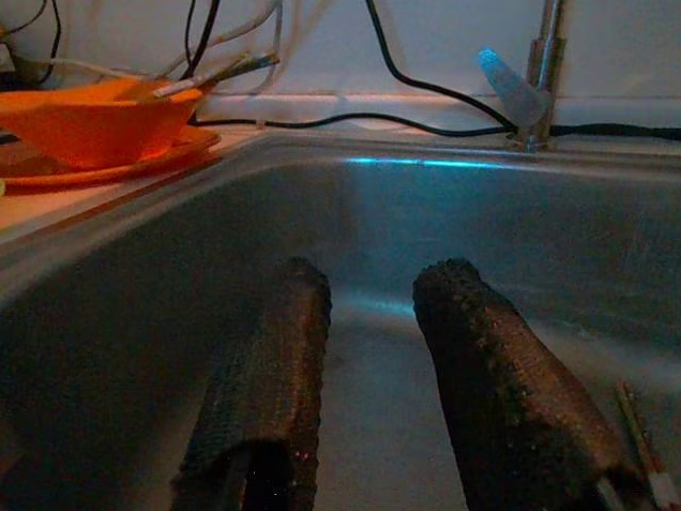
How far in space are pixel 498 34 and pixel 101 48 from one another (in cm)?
49.2

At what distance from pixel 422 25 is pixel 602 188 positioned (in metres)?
0.221

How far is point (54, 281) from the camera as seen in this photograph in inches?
8.88

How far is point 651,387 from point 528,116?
242 mm

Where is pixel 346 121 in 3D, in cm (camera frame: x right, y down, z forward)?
(0.6, -15.0, 48.4)

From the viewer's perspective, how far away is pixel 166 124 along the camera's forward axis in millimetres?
363

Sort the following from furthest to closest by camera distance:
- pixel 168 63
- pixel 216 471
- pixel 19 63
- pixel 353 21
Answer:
pixel 19 63, pixel 168 63, pixel 353 21, pixel 216 471

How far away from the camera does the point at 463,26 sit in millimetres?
396

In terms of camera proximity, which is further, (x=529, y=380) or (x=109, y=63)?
(x=109, y=63)

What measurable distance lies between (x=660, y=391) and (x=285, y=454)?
402mm

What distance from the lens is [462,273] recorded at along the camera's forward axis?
0.092 metres

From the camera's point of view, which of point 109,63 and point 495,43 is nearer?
point 495,43

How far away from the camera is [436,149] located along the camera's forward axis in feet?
1.287

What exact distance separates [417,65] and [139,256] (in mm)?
316

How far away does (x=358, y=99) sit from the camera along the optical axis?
18.58 inches

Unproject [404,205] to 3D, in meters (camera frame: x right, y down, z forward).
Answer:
(0.059, -0.047, 0.403)

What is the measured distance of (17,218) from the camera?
11.18 inches

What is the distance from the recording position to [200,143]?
0.399 metres

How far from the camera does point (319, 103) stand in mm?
488

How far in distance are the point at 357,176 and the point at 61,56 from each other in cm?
48.9

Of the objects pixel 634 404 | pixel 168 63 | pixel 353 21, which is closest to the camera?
pixel 634 404

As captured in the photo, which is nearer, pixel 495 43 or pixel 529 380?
pixel 529 380

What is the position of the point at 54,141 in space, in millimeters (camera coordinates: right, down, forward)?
(-222, -88, 333)
